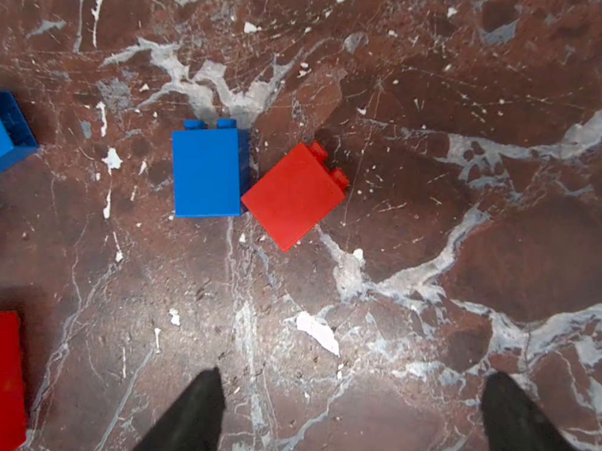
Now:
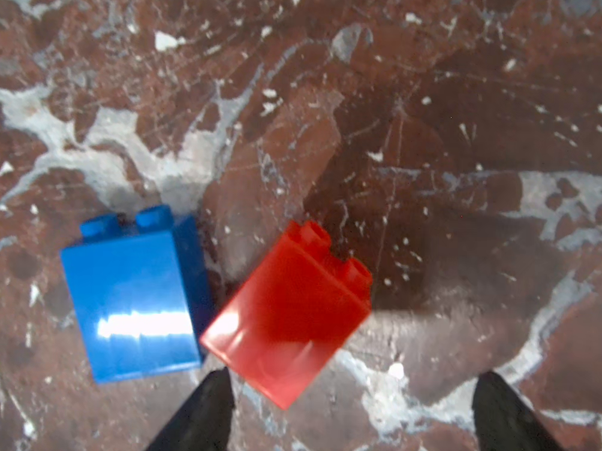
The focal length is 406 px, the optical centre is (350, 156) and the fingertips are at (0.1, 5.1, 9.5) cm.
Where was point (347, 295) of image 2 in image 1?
[333, 185]
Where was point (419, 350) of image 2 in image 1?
[374, 242]
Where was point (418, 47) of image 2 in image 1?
[394, 50]
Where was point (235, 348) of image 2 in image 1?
[260, 208]
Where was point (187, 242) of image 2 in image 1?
[242, 144]
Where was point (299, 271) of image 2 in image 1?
[306, 166]
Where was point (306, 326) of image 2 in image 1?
[305, 199]
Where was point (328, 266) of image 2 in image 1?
[324, 166]
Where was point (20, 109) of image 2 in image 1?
[161, 55]
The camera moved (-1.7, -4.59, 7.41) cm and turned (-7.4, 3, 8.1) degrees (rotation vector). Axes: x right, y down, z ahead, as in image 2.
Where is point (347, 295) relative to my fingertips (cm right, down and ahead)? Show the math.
In image 1: (333, 185)
Lens distortion: small
Corrected for the turn = (333, 185) rotated by (7.4, -3, -8.1) degrees = (312, 136)
Shift in y = 136 − 295 = -159 px
Pixels from centre = 136 − 156 = -20 px
Depth = (focal length × move down − pixels from centre × move ahead) / shift = (406 × (-4.59) − (-20) × 7.41) / (-159) = (-1863.54 − (-148.2)) / (-159) = -1715.34 / (-159) = 10.8 cm
Right of the camera ≈ -0.1 cm
Down from the camera ≈ 3.5 cm
From the fingertips = (right, down, depth) − fingertips = (-0.1, 3.5, 10.8) − (0.1, 5.1, 9.5) = (-0.2, -1.6, 1.3) cm
Between the fingers? no
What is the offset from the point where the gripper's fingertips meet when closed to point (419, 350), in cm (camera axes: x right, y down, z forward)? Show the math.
In image 1: (374, 242)
Lens distortion: small
Corrected for the turn = (374, 242) rotated by (7.4, -3, -8.1) degrees = (360, 186)
Shift in y = 186 − 350 = -164 px
Pixels from centre = 186 − 156 = 30 px
Depth = (focal length × move down − pixels from centre × move ahead) / shift = (406 × (-4.59) − 30 × 7.41) / (-164) = (-1863.54 − 222.3) / (-164) = -2085.84 / (-164) = 12.7 cm
Right of the camera ≈ 2.2 cm
Down from the camera ≈ 5.7 cm
From the fingertips = (right, down, depth) − fingertips = (2.2, 5.7, 12.7) − (0.1, 5.1, 9.5) = (2.1, 0.6, 3.2) cm
Between the fingers? no
